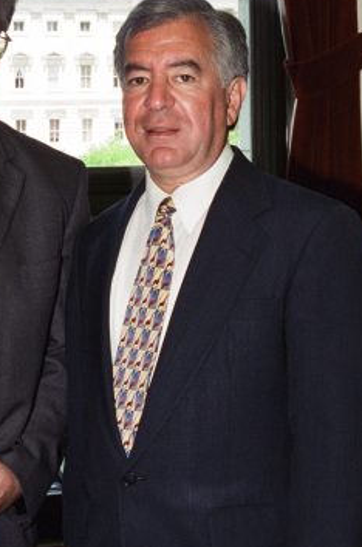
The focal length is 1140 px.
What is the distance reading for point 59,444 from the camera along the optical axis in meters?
1.89

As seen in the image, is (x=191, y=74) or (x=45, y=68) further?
(x=45, y=68)

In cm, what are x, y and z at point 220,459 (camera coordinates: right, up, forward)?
(6, -26, 164)

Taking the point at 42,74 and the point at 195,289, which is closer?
the point at 195,289

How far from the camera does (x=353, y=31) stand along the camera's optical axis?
140 inches

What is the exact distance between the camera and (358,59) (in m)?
3.54

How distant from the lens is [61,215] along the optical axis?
1925 mm

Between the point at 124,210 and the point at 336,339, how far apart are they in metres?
0.46

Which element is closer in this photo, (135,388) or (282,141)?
(135,388)

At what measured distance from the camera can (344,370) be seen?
1.60 meters

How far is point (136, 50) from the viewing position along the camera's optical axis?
5.66 ft

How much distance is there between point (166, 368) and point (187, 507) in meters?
0.20

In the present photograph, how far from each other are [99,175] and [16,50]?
952 millimetres

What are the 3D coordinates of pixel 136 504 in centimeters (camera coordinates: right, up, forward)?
(-7, -34, 168)

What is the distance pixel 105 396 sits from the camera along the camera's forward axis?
1730 millimetres

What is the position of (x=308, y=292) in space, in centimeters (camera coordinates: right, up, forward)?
(18, -3, 161)

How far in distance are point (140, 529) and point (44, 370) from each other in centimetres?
37

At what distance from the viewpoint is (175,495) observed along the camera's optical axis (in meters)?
1.65

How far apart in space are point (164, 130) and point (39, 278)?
0.34 m

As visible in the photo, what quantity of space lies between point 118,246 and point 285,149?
197cm

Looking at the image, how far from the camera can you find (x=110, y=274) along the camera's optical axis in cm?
180
